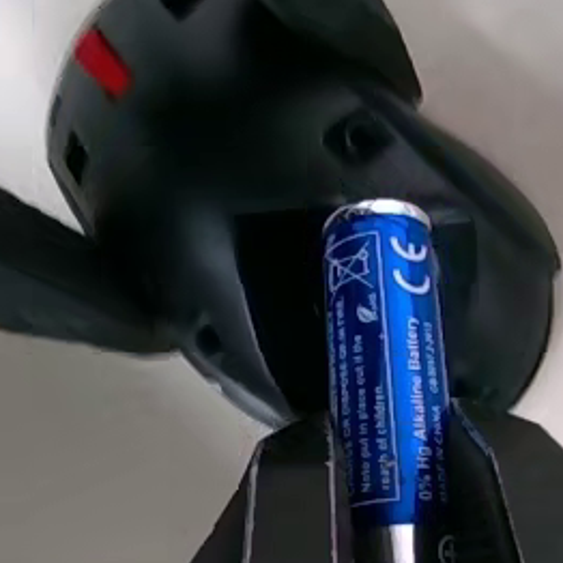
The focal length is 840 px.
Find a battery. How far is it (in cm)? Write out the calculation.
Pixel: (385, 349)
Edges: (332, 411), (448, 406)
Size in the image = √((448 − 332)² + (411 − 406)²) = 116 px
True size ≈ 1.3 cm
Distance from the camera = focal length × true size ÷ size in the image = 840 × 1.3 ÷ 116 = 9.4 cm
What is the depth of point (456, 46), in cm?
15.3
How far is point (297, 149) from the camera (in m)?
0.129
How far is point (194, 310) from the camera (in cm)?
13.7
